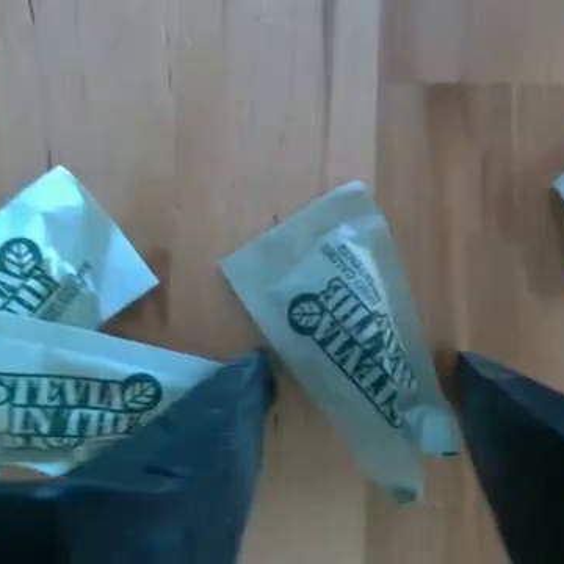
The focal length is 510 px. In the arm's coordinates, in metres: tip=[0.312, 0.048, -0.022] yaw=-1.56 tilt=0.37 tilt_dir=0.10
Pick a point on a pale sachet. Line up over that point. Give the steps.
Pale sachet: pixel (315, 276)
Where the gripper would land: (367, 369)
Error right in the image ≈ -0.011 m
Error up in the image ≈ 0.020 m
Image right, in the arm's axes = (cos(yaw), sin(yaw)) = (cos(-1.56), sin(-1.56)) = (0.011, -1.000)
Image up, in the arm's axes = (-sin(yaw), cos(yaw)) = (1.000, 0.011)
Move = error right * image right + error up * image up = -0.011 * (0.011, -1.000) + 0.020 * (1.000, 0.011) = (0.020, 0.011) m
New position = tip + move = (0.312, 0.048) + (0.020, 0.011) = (0.332, 0.059) m
Distance to move = sqrt(0.020^2 + 0.011^2) = 0.023 m
Lined up already (within 0.02 m)? 0.023 >= 0.02, so no
